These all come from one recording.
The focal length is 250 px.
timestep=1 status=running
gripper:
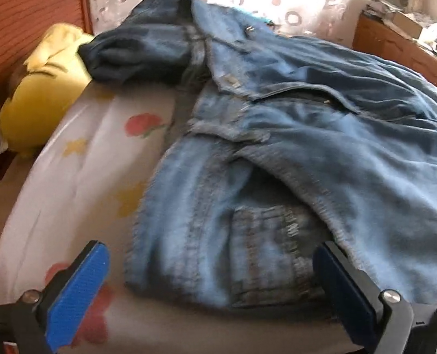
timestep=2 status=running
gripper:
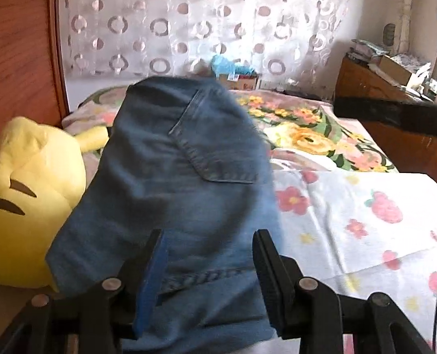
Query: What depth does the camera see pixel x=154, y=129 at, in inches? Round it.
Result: The distance between the lens and pixel x=154, y=129 is 10 inches.
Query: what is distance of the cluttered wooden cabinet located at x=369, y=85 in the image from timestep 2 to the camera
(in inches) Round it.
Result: The estimated depth of the cluttered wooden cabinet located at x=369, y=85 in the image from timestep 2 from the camera is 64 inches.
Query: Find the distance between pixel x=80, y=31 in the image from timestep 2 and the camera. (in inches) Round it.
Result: Pixel x=80, y=31 in the image from timestep 2 has a depth from the camera of 56 inches.
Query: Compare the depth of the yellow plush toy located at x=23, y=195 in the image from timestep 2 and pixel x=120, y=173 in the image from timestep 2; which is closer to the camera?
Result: Of the yellow plush toy located at x=23, y=195 in the image from timestep 2 and pixel x=120, y=173 in the image from timestep 2, the one in front from the camera's view is pixel x=120, y=173 in the image from timestep 2.
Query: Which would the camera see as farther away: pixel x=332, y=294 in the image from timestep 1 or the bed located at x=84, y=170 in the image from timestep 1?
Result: Of pixel x=332, y=294 in the image from timestep 1 and the bed located at x=84, y=170 in the image from timestep 1, the one with the larger depth is the bed located at x=84, y=170 in the image from timestep 1.
